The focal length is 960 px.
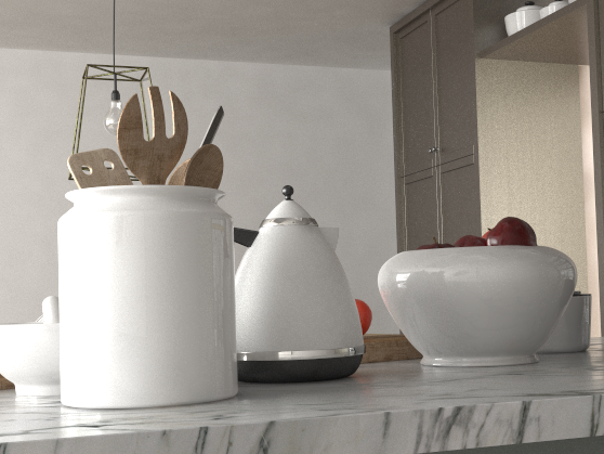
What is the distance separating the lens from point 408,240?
5415 mm

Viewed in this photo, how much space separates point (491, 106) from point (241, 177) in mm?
2195

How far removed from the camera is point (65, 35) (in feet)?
18.7

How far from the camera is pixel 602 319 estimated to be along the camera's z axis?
3.56 m

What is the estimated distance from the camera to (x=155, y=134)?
913 mm

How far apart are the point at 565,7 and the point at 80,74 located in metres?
3.29

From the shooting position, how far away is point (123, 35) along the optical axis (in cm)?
570

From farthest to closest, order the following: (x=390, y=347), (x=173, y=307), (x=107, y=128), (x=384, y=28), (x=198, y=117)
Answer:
1. (x=198, y=117)
2. (x=384, y=28)
3. (x=107, y=128)
4. (x=390, y=347)
5. (x=173, y=307)

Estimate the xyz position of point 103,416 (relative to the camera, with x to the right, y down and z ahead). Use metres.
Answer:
(-0.17, 0.17, 0.85)

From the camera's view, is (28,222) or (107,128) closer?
(107,128)

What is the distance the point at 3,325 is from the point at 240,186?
17.3 feet

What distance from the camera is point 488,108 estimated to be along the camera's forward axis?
15.0ft

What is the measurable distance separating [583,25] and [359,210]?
2746 mm

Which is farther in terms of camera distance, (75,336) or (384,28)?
(384,28)

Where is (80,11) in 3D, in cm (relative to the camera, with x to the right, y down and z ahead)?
(-117, -114, 523)

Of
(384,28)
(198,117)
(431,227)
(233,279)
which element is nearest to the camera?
(233,279)

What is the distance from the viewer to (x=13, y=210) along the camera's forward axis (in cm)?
590

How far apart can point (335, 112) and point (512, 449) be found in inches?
224

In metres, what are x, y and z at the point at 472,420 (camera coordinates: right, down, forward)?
(0.15, 0.17, 0.82)

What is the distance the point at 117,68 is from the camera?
6143 mm

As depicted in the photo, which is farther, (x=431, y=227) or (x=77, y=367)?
(x=431, y=227)

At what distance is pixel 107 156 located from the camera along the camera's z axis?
3.48 ft

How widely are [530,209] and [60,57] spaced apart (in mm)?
3120
